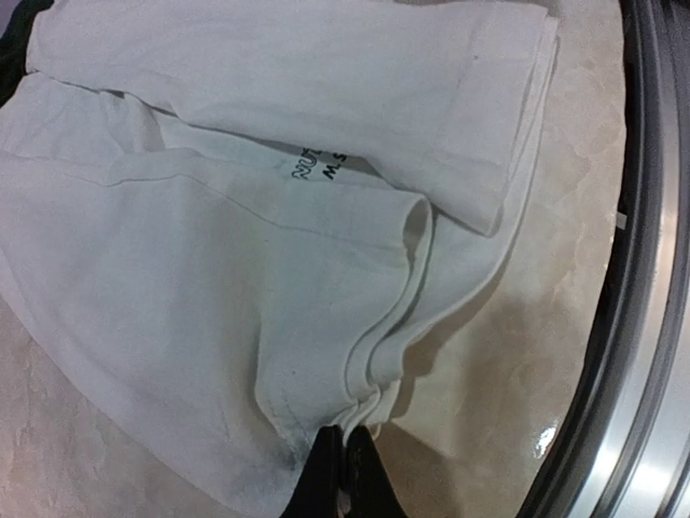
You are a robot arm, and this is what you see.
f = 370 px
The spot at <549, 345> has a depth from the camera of 0.099m.
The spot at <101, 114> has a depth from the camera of 0.159m.
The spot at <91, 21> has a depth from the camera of 0.189m.
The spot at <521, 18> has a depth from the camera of 0.120m.
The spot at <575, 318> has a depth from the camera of 0.099m.
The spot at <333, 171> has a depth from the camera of 0.120m.
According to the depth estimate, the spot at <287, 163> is 0.125m from the camera.
